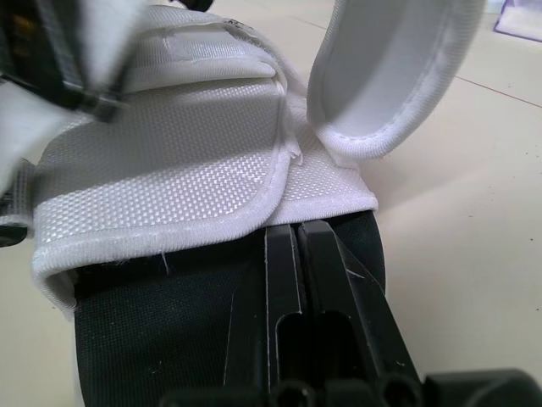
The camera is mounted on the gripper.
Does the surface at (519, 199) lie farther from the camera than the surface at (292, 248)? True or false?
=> true
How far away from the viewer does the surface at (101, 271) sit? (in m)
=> 0.086
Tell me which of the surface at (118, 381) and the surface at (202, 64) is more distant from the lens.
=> surface at (202, 64)
